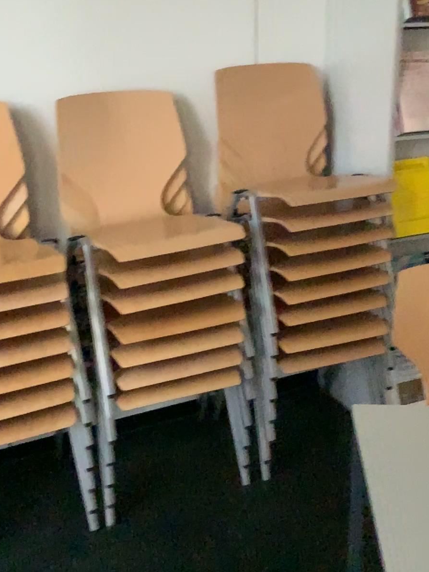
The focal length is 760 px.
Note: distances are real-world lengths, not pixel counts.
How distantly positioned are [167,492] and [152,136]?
1196 millimetres

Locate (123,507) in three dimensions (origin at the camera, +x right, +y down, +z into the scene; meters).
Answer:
(-0.29, 0.72, 2.55)

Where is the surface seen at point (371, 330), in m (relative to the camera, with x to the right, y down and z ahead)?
(0.54, 0.15, 2.60)

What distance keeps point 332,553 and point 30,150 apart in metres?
1.56

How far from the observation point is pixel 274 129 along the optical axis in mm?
2719

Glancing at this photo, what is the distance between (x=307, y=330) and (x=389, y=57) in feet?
3.25

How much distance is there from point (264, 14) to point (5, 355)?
1.48 m

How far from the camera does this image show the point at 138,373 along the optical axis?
2336mm

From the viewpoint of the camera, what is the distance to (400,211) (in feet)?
8.84

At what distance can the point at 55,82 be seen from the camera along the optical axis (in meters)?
2.46

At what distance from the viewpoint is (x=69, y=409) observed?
2.30 metres

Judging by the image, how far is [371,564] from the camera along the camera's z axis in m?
2.09

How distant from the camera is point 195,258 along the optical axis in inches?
88.8

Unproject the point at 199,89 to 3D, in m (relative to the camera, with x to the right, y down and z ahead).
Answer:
(-0.05, -0.69, 2.67)

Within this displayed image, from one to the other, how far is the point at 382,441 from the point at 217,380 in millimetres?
882

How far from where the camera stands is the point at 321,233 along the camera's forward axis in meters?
2.43

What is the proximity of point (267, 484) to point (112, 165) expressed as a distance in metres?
1.20

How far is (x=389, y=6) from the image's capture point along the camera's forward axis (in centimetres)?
253
